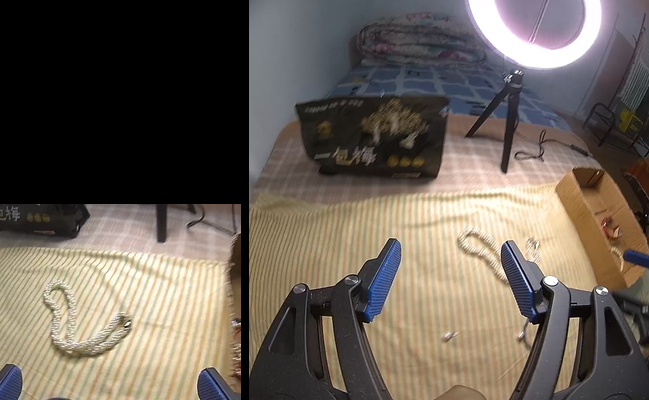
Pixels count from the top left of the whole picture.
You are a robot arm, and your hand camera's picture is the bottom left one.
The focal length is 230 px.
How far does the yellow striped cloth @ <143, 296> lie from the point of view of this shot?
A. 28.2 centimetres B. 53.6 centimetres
A.
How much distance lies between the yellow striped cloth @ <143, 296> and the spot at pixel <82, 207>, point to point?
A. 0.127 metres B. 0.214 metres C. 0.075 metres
B.
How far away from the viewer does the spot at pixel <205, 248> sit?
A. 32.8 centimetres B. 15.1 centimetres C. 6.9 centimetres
A.
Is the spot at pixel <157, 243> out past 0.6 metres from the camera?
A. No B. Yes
A.
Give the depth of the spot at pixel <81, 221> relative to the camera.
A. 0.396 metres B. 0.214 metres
A.
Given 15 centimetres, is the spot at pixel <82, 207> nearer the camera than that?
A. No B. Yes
A.
